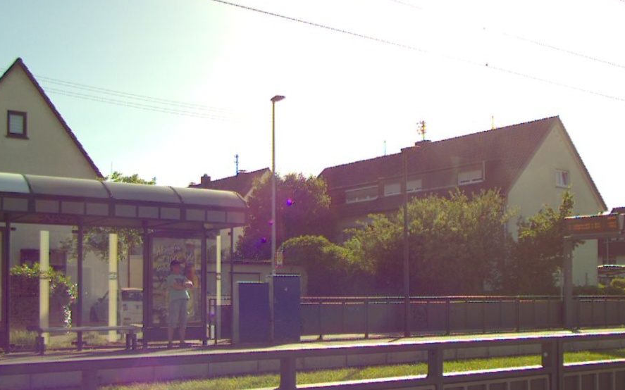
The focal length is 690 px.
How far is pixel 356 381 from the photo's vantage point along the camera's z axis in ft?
32.2

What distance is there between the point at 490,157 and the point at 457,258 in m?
14.9

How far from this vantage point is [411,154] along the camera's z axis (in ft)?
176

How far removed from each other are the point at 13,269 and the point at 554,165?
36.6 m

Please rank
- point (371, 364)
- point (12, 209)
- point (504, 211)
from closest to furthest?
1. point (371, 364)
2. point (12, 209)
3. point (504, 211)

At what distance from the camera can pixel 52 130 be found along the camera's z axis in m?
27.4

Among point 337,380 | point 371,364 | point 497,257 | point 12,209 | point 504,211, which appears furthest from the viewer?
point 504,211

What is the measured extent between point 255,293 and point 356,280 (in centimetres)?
2073

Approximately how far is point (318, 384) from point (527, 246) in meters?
28.7

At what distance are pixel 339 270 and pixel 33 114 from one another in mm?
17006

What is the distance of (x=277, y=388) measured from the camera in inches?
343

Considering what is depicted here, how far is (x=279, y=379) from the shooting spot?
9.59 m

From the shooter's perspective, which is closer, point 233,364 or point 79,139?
point 233,364

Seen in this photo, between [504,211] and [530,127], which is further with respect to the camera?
[530,127]

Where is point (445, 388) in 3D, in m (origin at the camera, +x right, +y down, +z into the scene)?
(1.70, 2.41, 8.96)

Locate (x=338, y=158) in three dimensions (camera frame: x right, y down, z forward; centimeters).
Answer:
(217, -293, 6181)

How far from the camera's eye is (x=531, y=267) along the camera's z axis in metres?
36.4

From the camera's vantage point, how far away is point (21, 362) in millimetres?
9676

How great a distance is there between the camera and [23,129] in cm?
2666

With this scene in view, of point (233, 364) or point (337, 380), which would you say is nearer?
point (337, 380)

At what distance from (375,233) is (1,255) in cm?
2255

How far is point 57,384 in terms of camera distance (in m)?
8.74

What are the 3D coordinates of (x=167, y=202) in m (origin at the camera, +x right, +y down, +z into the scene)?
(-2.65, 0.13, 12.50)
